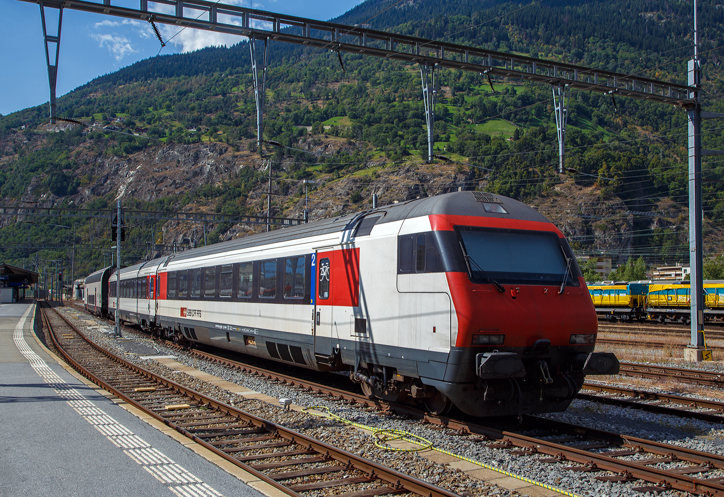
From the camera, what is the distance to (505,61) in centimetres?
1466

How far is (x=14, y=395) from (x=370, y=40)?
10.7m

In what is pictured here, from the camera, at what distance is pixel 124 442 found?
7.04 meters

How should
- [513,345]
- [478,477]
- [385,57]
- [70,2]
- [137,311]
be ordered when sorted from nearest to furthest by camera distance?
[478,477], [513,345], [70,2], [385,57], [137,311]

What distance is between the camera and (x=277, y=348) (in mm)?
12555

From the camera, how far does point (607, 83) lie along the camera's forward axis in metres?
16.0

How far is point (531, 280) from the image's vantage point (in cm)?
801

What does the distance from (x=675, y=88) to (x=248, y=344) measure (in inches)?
575

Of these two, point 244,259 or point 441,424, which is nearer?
point 441,424

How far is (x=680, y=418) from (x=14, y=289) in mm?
81807

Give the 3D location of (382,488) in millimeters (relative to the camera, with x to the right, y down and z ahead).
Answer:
(214, 2455, 5668)

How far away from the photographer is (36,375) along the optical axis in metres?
12.9

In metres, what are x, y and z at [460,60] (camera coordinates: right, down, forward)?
(2.49, -4.75, 14.05)

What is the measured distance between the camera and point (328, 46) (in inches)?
493

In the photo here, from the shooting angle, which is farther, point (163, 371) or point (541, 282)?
point (163, 371)

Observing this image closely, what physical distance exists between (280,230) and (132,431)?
6.87 metres

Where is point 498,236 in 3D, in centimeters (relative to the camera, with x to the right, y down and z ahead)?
(201, -17, 820)

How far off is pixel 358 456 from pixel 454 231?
10.9 ft

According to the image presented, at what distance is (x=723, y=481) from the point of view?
5.64 meters

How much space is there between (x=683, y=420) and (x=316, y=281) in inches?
262

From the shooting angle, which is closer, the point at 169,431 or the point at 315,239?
the point at 169,431

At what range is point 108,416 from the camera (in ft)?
28.4

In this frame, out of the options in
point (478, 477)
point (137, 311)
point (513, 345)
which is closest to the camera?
point (478, 477)
